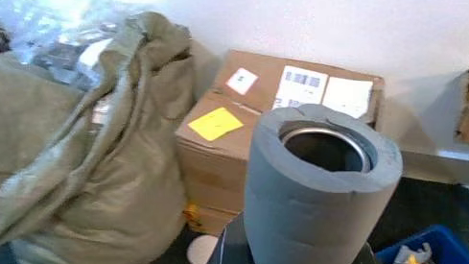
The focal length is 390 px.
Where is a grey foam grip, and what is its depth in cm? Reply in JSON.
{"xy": [312, 216], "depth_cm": 6.1}
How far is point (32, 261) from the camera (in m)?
0.837
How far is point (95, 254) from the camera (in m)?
0.788
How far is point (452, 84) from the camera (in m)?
0.847
